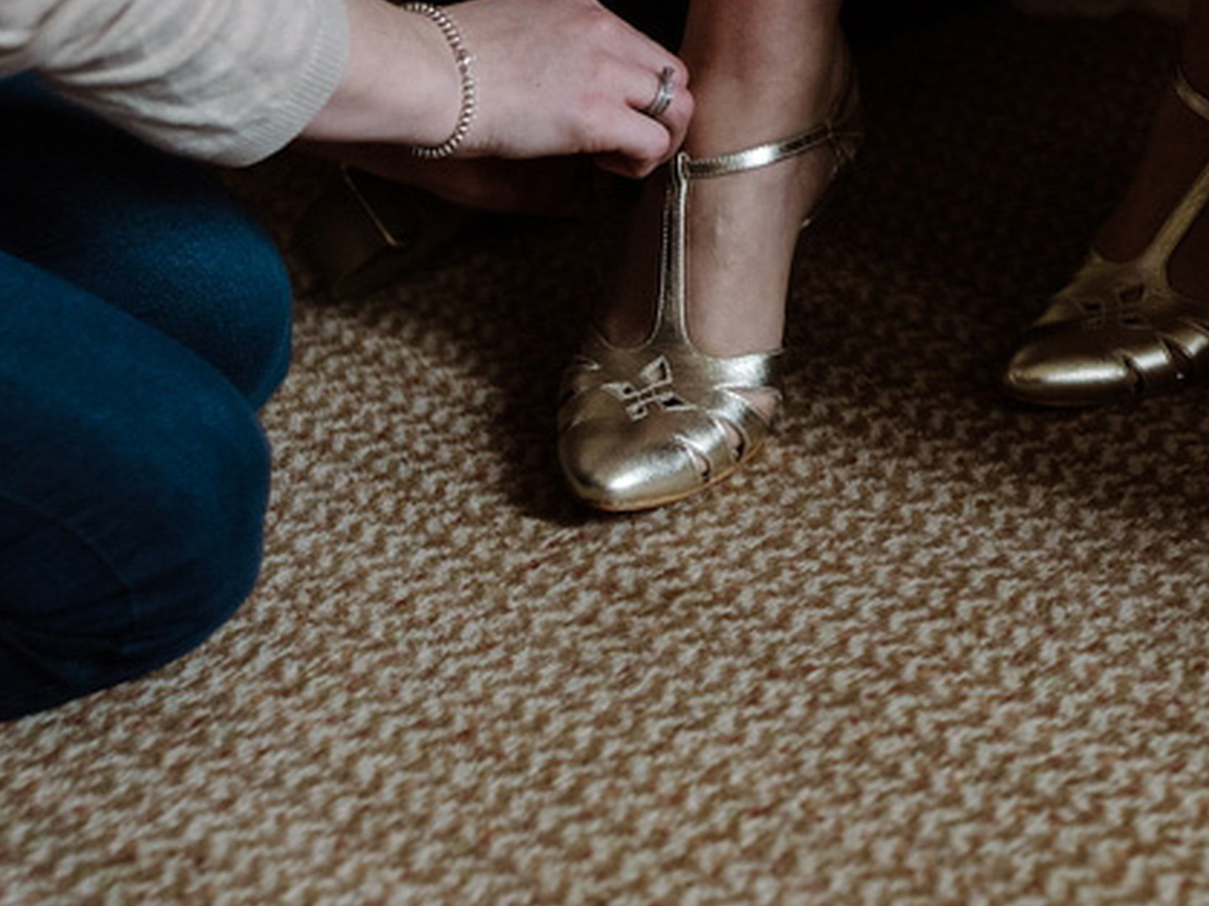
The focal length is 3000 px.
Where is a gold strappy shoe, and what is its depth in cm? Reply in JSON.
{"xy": [676, 382], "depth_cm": 123.5}
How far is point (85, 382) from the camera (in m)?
1.059
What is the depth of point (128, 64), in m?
0.974
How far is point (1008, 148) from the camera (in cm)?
147.3
